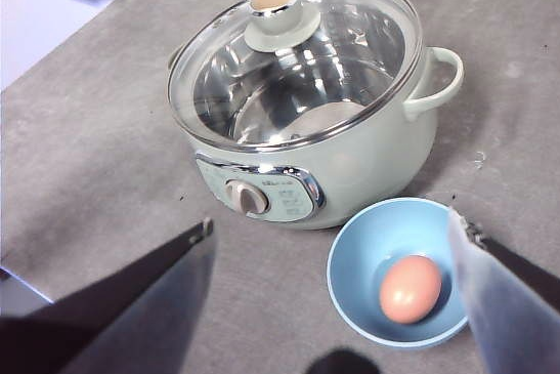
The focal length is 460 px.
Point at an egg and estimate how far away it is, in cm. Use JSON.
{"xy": [410, 287], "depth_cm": 35.4}
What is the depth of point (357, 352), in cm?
34.7
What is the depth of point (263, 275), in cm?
43.3
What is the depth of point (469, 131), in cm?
48.8
